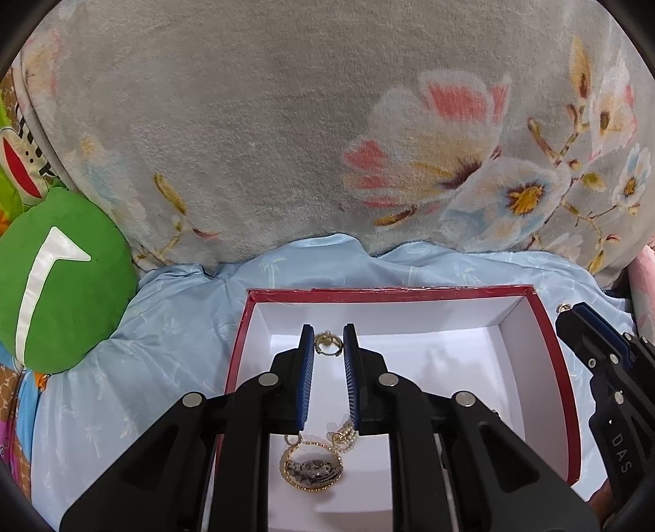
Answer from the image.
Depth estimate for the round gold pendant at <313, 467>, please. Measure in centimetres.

18.8

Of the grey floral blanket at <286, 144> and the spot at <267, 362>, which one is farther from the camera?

spot at <267, 362>

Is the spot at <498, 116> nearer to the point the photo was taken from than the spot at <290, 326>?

Yep

